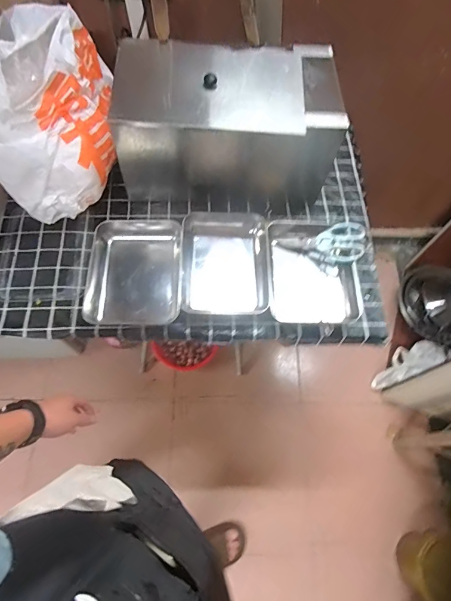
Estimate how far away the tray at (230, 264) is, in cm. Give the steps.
Endpoints: (225, 213), (225, 316)
Real size ≈ 23.8 cm
Apparent size = 316 - 213 = 103 px
Focal length ≈ 370 px
Distance from the camera = focal length × real size / apparent size = 370 × 23.8 / 103 = 85.5 cm
